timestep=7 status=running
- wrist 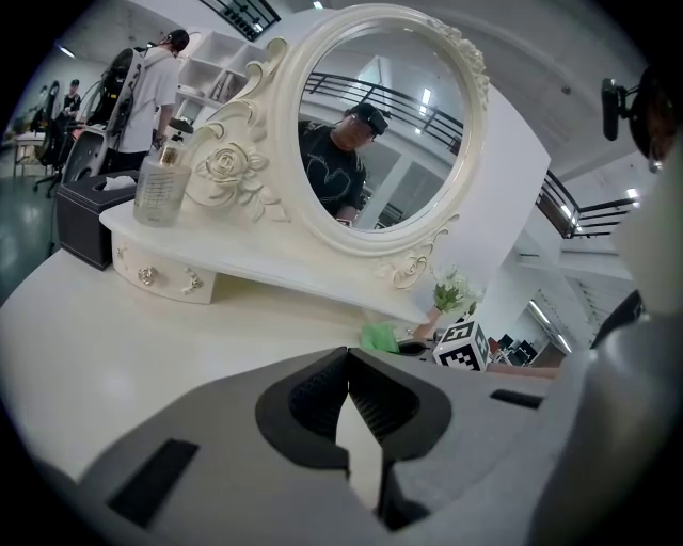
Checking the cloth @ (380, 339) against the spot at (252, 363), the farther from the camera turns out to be the cloth @ (380, 339).
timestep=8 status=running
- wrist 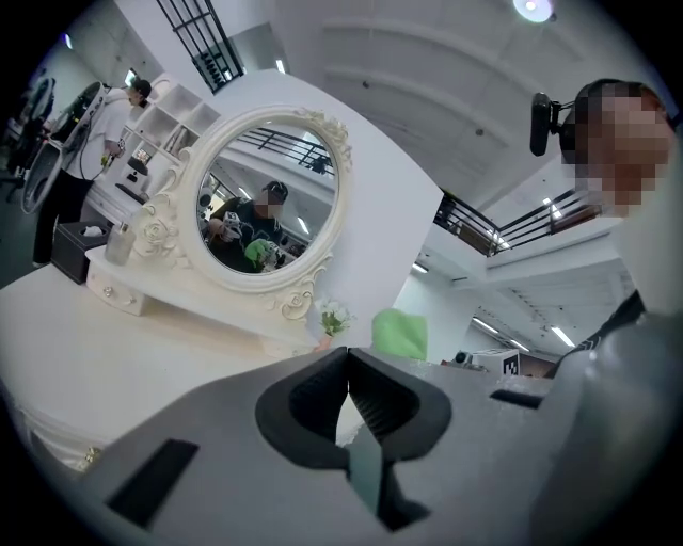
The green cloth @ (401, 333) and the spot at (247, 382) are 17 centimeters apart.
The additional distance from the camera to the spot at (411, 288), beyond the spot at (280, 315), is 287 centimeters.
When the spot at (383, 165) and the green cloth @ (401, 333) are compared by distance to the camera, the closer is the green cloth @ (401, 333).
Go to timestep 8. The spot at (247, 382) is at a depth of 6 centimeters.
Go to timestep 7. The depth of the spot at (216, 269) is 16 centimeters.
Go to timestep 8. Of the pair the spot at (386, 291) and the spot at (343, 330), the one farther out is the spot at (386, 291).
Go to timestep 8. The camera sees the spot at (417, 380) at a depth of 6 centimeters.
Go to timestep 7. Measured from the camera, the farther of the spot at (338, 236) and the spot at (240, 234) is the spot at (338, 236).
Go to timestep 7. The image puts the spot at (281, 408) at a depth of 5 centimeters.
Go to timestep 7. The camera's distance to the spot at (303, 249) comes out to 33 centimeters.
